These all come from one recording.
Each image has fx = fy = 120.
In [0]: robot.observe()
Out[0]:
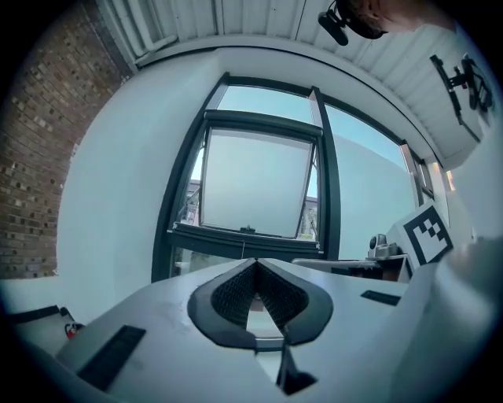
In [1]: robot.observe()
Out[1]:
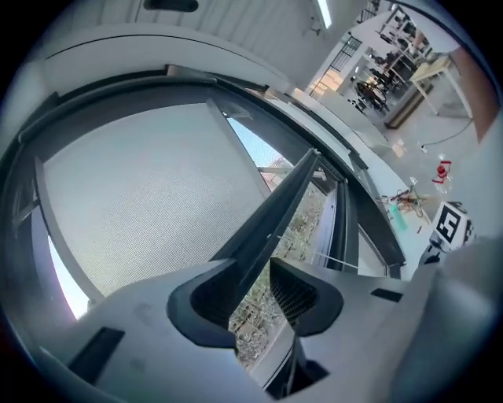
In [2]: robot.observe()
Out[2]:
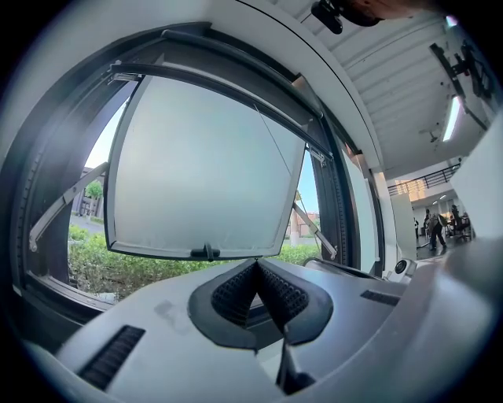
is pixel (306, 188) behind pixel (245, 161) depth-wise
Yep

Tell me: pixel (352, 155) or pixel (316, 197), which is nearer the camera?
Pixel (316, 197)

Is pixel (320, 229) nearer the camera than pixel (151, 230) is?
Nope

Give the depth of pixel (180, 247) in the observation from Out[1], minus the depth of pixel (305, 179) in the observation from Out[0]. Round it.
-52 cm

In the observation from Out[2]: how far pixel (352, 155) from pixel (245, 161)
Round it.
Roughly 200 cm

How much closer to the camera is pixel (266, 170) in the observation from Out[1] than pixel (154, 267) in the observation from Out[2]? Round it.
23 cm

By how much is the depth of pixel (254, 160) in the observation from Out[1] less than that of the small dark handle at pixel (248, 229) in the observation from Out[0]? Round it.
33 cm

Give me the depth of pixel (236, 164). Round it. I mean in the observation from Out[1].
Roughly 55 cm

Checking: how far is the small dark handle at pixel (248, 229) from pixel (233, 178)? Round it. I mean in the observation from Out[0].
Roughly 41 cm

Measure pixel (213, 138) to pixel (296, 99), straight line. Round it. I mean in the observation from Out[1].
Roughly 294 cm

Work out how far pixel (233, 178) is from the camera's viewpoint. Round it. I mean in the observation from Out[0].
Roughly 86 cm

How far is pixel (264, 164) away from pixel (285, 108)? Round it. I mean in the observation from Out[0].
Roughly 55 cm

